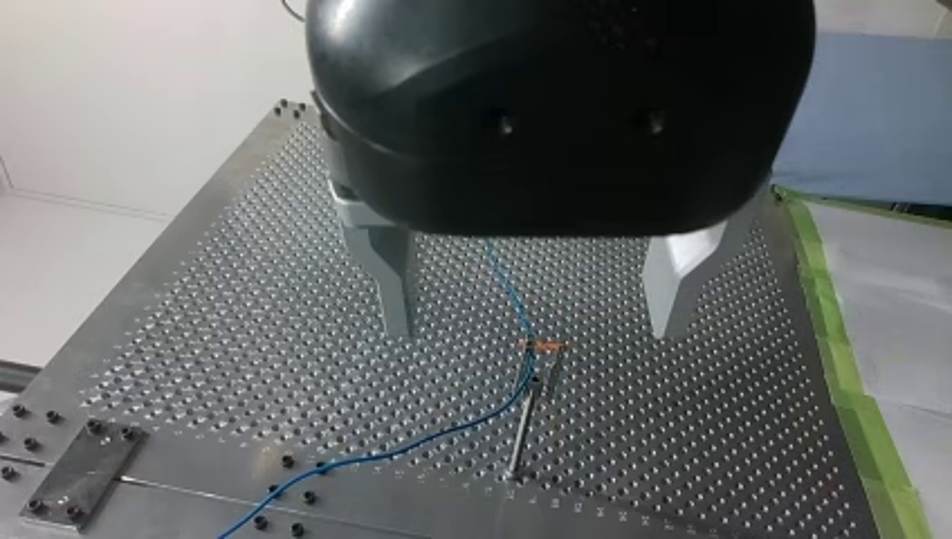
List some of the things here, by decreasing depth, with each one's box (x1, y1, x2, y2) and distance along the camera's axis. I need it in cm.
metal plate: [22, 115, 876, 537], 71.0 cm
green tape: [775, 189, 932, 539], 64.4 cm
silver metal rod: [507, 377, 539, 481], 58.2 cm
metal plate: [20, 422, 148, 530], 55.0 cm

